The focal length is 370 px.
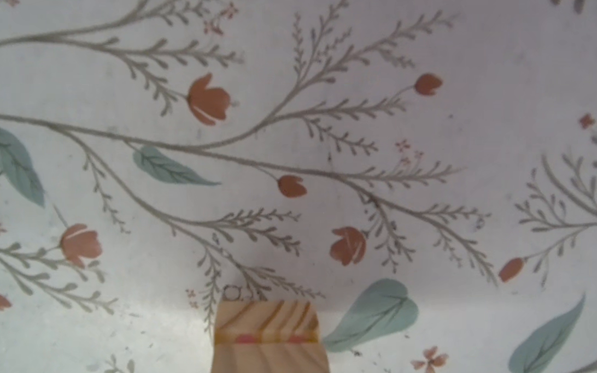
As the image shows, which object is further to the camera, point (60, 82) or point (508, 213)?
point (508, 213)

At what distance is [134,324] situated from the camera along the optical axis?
0.354 feet

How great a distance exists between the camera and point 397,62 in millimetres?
99

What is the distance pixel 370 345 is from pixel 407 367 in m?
0.016

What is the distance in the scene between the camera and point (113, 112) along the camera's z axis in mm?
93

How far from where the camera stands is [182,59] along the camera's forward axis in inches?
3.62

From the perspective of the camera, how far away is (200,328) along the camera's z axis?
0.111 metres

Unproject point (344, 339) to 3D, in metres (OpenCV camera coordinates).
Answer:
(0.014, 0.046, 0.118)

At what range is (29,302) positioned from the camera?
0.102 m

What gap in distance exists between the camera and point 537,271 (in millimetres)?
121

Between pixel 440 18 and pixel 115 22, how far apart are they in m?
0.082

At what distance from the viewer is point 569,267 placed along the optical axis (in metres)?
0.122

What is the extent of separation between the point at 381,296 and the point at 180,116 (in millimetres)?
78

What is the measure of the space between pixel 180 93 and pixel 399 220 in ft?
0.231

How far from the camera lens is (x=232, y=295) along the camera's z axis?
0.361 feet

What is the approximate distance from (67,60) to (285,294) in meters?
0.084

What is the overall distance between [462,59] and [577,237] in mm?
65

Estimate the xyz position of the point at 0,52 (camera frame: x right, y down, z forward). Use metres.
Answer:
(-0.074, -0.031, 0.086)

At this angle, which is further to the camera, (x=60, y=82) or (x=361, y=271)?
(x=361, y=271)

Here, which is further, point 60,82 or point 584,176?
point 584,176

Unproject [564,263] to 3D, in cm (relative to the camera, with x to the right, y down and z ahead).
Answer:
(8.2, 2.3, 12.1)
